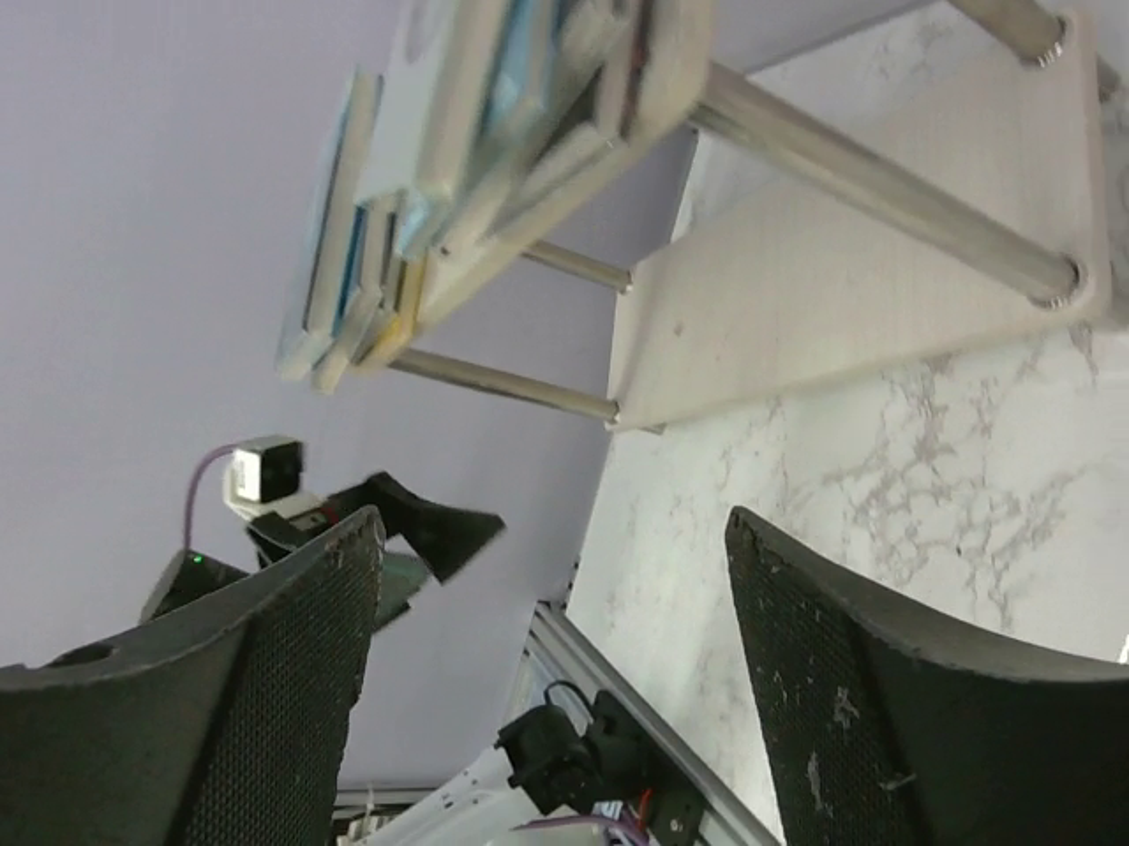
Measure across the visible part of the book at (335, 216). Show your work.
True span ≈ 24.2 cm
Edge pixels: (299, 377), (368, 77)
Span in the image = √((368 - 299)² + (377 - 77)²) = 308 px
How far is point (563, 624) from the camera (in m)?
0.919
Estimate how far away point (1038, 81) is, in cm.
41.7
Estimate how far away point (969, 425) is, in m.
0.479
